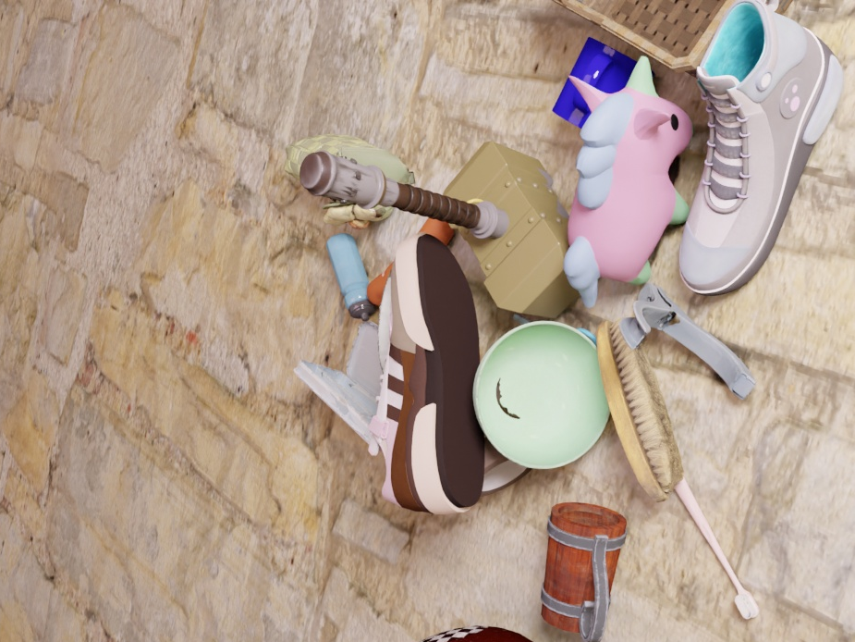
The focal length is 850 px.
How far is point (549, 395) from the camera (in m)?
0.853
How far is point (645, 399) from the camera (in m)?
0.831
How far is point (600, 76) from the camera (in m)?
0.839
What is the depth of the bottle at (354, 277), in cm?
115.4
